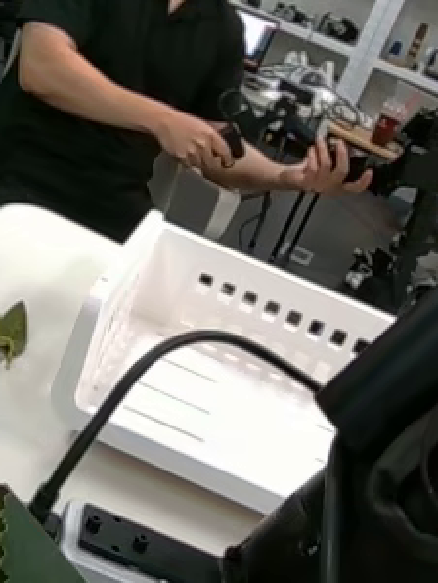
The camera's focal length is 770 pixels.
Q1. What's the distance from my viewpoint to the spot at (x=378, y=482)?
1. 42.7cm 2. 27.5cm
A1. 2

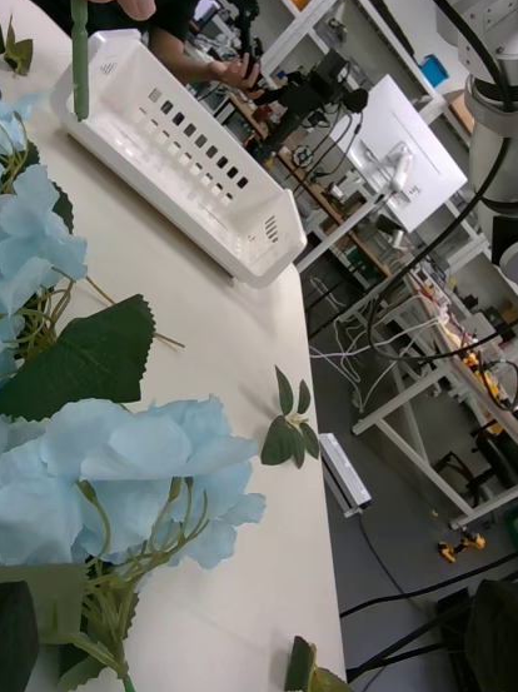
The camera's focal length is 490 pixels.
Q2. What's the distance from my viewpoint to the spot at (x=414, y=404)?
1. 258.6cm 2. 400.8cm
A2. 2

